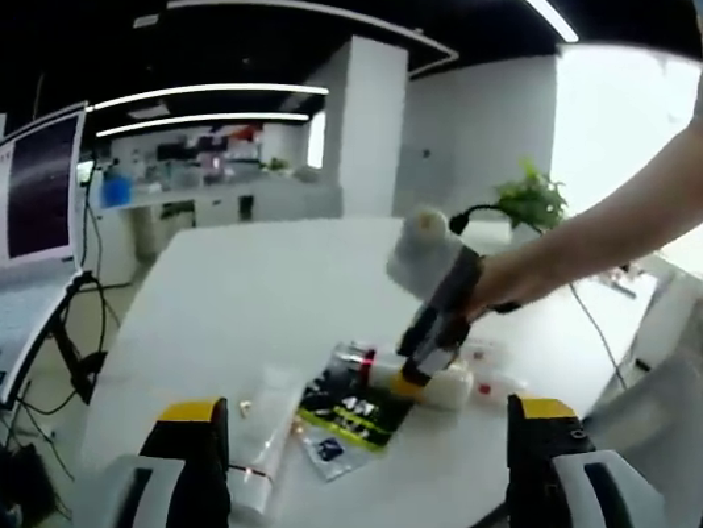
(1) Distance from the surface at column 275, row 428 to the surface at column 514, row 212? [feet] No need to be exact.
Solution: 4 ft
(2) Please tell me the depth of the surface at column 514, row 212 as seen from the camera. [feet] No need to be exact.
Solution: 3 ft
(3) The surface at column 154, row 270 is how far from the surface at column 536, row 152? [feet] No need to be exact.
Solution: 9 ft
